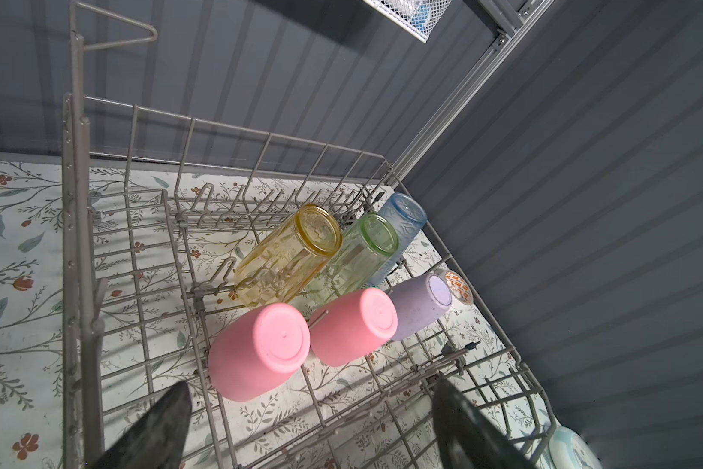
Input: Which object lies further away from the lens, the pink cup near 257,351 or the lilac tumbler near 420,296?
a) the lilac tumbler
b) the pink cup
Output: a) the lilac tumbler
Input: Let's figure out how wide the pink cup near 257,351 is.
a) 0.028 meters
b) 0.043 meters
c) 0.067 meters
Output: c) 0.067 meters
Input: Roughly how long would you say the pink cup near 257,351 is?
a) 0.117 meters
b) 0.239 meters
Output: a) 0.117 meters
